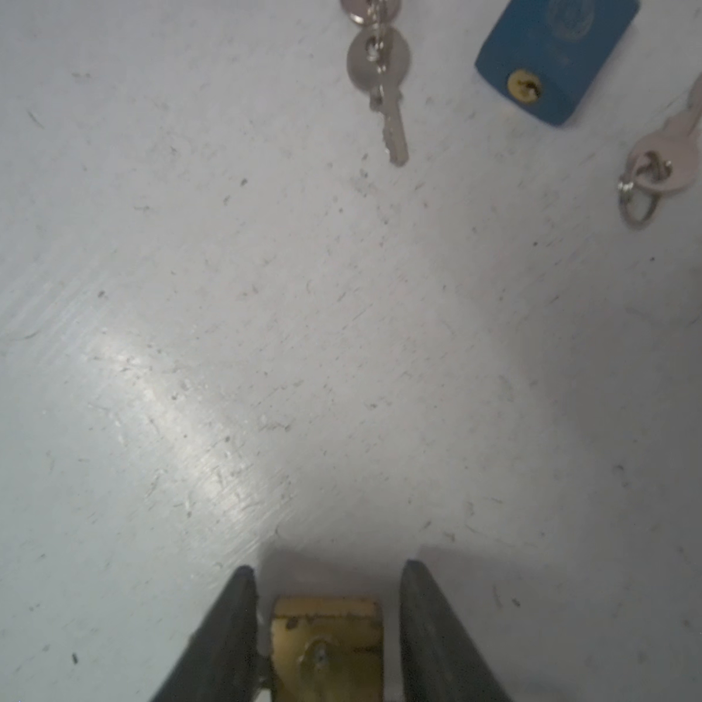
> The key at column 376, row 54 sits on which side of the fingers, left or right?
right
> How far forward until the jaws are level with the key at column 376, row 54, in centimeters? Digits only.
5.3
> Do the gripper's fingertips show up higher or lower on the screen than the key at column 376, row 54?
lower
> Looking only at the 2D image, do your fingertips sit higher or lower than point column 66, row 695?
higher
